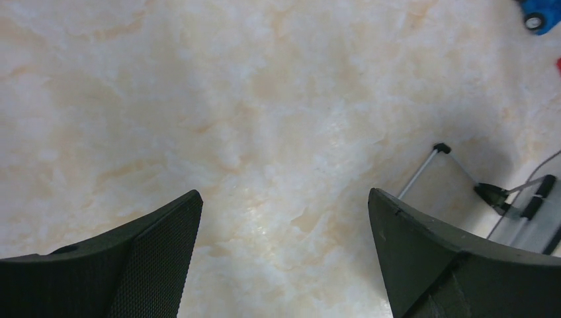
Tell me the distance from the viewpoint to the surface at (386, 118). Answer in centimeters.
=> 38.3cm.
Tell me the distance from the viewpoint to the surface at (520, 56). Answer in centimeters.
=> 43.4cm.
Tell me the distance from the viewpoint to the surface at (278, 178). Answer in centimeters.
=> 35.1cm.
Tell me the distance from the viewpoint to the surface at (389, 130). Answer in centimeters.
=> 38.6cm.
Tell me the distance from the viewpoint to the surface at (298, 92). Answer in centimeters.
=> 35.2cm.
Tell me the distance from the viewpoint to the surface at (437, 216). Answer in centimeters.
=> 41.4cm.
